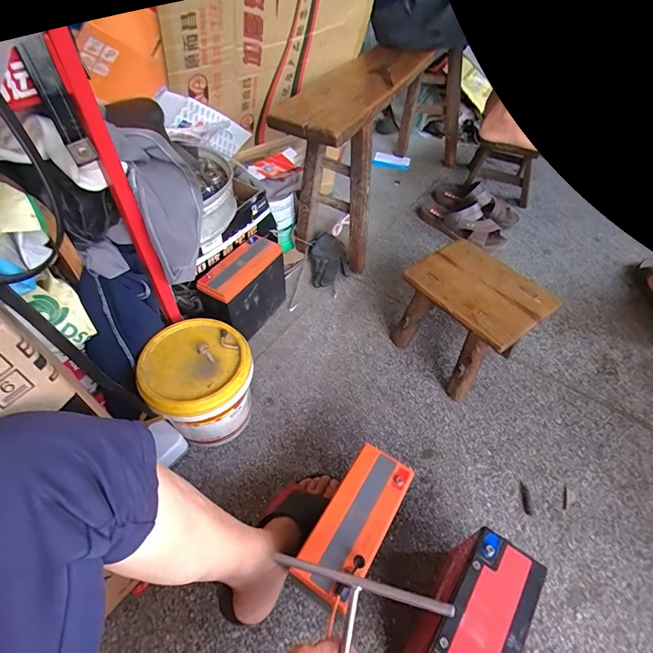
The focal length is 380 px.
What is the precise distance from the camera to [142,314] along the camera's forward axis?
60.9 centimetres

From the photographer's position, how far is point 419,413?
0.747 metres

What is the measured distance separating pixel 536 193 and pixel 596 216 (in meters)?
0.209

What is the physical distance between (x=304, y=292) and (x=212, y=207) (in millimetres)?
337

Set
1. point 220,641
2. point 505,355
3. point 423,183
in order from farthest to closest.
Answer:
point 423,183 → point 505,355 → point 220,641

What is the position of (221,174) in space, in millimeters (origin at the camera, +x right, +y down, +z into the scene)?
(-208, -301, 759)

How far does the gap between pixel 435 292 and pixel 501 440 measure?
305 millimetres

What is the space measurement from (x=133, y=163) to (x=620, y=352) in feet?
3.431

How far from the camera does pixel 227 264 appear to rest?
0.786 metres

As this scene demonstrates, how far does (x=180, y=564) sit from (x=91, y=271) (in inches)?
15.38

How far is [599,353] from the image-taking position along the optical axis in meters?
0.864

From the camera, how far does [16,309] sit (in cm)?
44.8

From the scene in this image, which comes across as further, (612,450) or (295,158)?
(295,158)

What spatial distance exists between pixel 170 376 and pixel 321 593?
36.7 centimetres

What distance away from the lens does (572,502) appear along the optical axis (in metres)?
0.650

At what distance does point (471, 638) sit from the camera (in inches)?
15.51

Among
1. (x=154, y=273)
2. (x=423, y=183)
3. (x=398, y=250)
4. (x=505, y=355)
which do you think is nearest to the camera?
(x=154, y=273)

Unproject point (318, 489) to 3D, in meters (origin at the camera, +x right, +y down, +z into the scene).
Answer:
(-0.013, 0.262, 0.613)

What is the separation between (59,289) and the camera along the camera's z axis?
53.0 cm

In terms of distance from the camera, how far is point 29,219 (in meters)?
0.452

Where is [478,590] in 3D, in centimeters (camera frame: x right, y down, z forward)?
(16.7, 29.1, 42.1)

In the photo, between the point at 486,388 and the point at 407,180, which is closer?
the point at 486,388

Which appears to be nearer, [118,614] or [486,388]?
[118,614]
